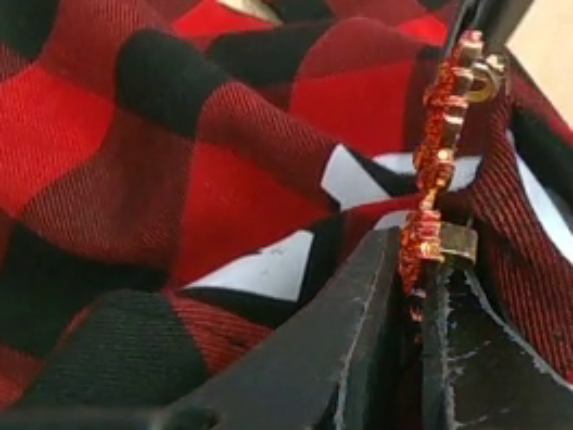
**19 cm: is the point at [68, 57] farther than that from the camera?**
yes

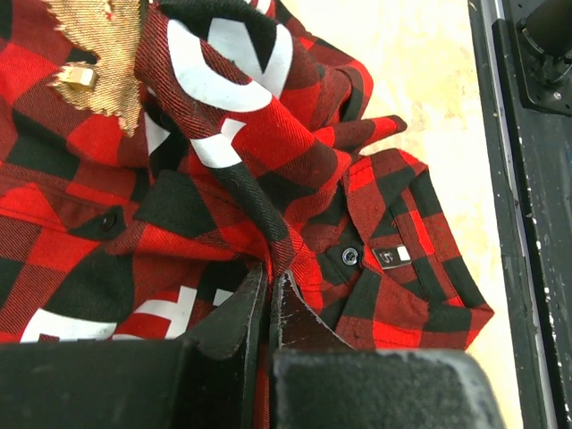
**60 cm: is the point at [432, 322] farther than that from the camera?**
no

